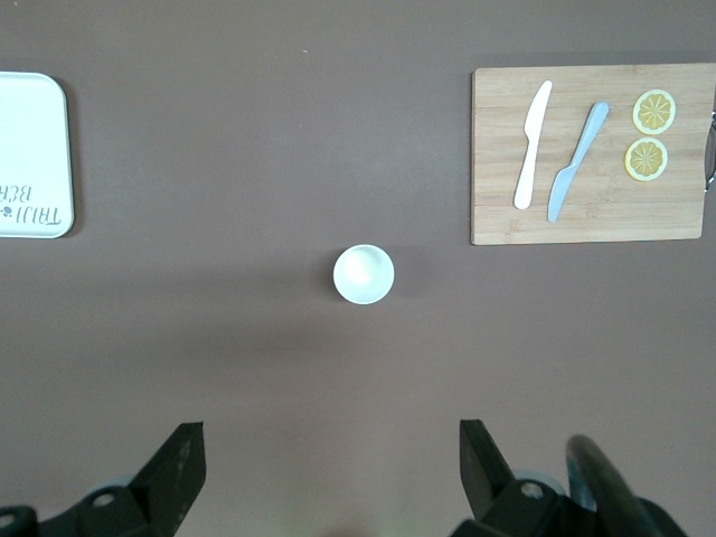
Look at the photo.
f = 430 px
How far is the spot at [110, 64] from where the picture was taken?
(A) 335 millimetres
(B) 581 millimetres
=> (B) 581 millimetres
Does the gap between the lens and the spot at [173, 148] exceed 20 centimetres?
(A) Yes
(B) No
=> (A) Yes
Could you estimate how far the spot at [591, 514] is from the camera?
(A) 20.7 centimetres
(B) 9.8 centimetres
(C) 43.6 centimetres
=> (B) 9.8 centimetres
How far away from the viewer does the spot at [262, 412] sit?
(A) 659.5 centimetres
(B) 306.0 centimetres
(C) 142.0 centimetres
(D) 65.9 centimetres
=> (D) 65.9 centimetres
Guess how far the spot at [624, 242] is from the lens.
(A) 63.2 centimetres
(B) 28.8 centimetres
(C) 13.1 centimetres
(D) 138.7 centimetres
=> (A) 63.2 centimetres
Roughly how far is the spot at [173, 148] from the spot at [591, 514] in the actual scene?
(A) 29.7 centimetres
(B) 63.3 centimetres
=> (B) 63.3 centimetres
